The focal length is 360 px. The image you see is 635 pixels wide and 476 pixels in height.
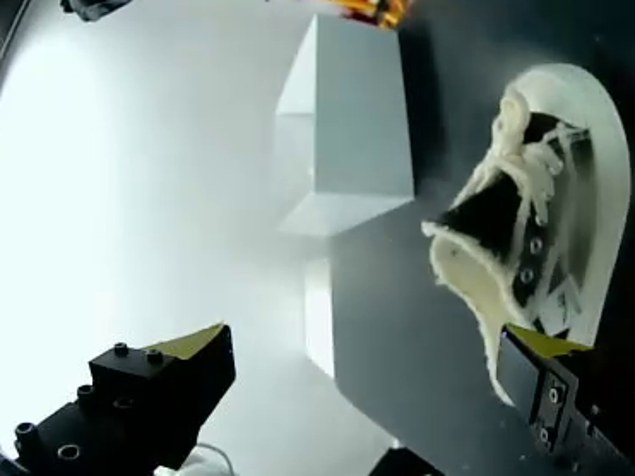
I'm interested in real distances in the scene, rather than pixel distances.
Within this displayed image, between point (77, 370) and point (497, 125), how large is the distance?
1892mm

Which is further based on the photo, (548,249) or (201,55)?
(201,55)

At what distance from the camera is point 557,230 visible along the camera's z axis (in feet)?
0.594

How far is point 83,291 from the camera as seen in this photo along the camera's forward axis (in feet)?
4.740

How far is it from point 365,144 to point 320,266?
985 millimetres

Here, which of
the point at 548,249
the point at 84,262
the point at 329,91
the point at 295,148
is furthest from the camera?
the point at 84,262

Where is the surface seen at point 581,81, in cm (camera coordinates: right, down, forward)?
(17.3, -10.2, 17.6)

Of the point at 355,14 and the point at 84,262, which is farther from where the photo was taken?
the point at 355,14

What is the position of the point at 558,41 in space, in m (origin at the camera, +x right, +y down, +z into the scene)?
(0.201, -0.165, 0.222)

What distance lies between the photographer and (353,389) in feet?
2.329

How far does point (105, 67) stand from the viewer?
156.7 cm

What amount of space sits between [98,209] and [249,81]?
1.001 m

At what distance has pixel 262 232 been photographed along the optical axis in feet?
5.482

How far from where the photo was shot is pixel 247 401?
1.553 metres

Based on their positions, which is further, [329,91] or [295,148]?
[295,148]

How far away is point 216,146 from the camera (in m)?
1.668

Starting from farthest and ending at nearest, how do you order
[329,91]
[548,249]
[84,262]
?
[84,262], [329,91], [548,249]

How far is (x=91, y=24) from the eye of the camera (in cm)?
156.9

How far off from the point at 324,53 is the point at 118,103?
5.151 feet

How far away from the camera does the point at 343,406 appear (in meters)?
1.642

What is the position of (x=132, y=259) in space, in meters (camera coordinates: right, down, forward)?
(-0.860, 0.113, 1.522)

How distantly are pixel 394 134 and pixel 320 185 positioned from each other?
135mm

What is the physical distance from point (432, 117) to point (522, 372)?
405 mm
